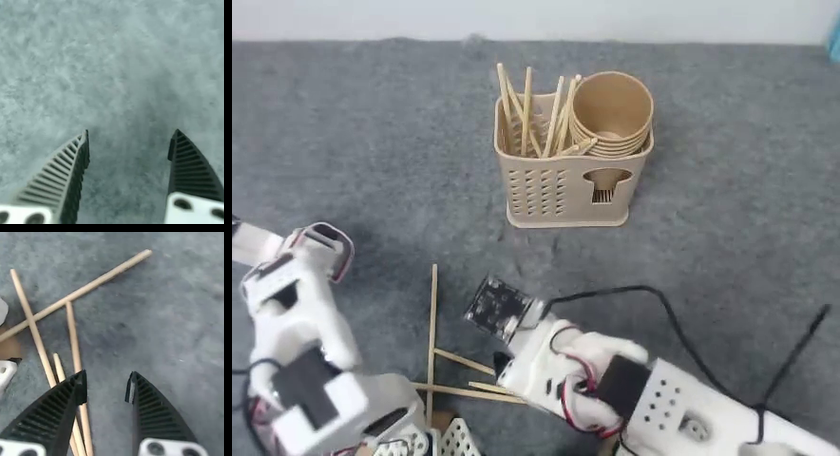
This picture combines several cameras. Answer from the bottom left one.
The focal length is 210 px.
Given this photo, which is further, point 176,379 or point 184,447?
point 176,379

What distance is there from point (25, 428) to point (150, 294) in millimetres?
166

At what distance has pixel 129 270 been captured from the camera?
211 mm

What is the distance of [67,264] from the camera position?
21.0 centimetres

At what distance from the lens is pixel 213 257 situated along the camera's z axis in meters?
0.218

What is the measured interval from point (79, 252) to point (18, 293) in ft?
0.239

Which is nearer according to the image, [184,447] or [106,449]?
[184,447]

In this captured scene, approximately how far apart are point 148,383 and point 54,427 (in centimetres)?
5.7

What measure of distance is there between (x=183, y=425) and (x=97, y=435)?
0.109 m

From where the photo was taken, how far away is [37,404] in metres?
0.095

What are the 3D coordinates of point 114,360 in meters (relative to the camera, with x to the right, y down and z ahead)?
(0.002, 0.016, 0.193)

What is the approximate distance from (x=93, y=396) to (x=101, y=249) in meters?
0.145

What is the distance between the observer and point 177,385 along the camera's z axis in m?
0.190

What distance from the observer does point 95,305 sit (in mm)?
202

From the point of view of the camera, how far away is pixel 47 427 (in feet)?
0.275

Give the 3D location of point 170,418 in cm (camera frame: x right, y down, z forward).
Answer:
(2.6, 3.3, 9.4)

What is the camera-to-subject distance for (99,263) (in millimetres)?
212

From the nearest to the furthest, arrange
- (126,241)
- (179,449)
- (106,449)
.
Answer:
(179,449) → (106,449) → (126,241)

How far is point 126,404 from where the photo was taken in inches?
7.29

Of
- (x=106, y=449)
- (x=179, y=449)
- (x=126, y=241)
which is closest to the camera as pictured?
(x=179, y=449)

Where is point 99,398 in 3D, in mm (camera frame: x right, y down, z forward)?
(-11, 48, 185)

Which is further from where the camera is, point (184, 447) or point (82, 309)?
point (82, 309)

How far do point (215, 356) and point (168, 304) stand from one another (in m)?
0.064
